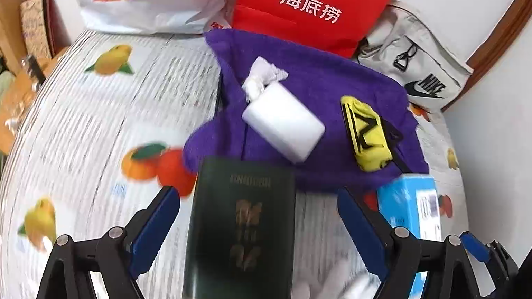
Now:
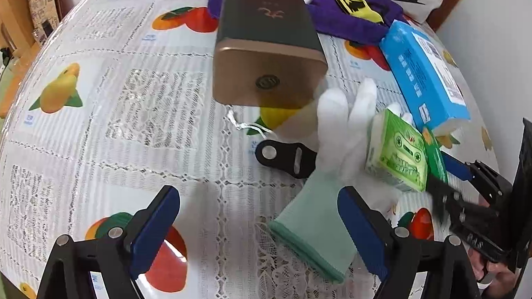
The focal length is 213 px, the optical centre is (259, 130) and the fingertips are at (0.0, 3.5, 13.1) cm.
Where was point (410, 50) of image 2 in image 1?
[405, 218]
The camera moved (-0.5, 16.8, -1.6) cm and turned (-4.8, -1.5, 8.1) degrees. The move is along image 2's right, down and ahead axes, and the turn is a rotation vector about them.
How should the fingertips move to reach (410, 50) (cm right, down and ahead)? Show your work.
Same point in image 1: (405, 218)
Lens distortion: too large to triangulate
Depth by eye ≈ 21.0 cm
Right of the camera ≈ 19.6 cm
Down from the camera ≈ -10.3 cm
From the fingertips = (right, down, depth) - fingertips = (19.6, -10.3, 21.0) - (0.0, 3.5, 13.1) = (19.6, -13.8, 7.9) cm
Between the fingers? no
